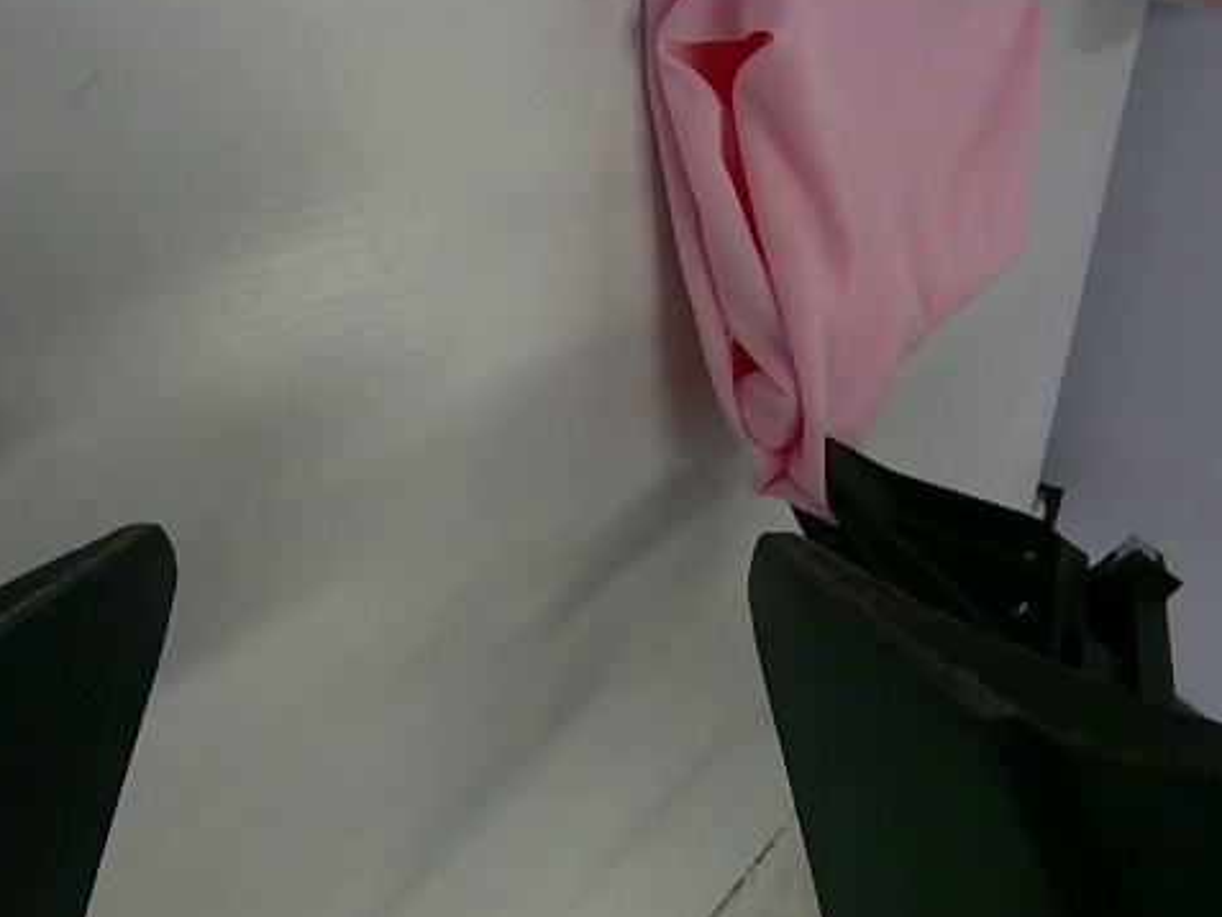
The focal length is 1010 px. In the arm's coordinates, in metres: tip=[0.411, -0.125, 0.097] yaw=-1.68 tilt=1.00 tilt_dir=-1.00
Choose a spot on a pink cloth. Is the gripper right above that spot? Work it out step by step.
Pink cloth: at (846, 26)
Where the gripper would land: (189, 447)
Gap right in the picture ≈ 0.200 m
Gap up in the picture ≈ 0.083 m
Picture right, in the arm's axes = (cos(yaw), sin(yaw)) = (cos(-1.68), sin(-1.68)) = (-0.109, -0.994)
Picture up, in the arm's axes = (-sin(yaw), cos(yaw)) = (0.994, -0.109)
Move = gap right × picture right + gap up × picture up = 0.200 × (-0.109, -0.994) + 0.083 × (0.994, -0.109) = (0.061, -0.208) m
Goal = tip + move = (0.411, -0.125) + (0.061, -0.208) = (0.472, -0.333) m
Length of the move = √(0.061² + (-0.208)²) = 0.217 m
Lined up (within 0.02 m)? 0.217 ≥ 0.02, so no
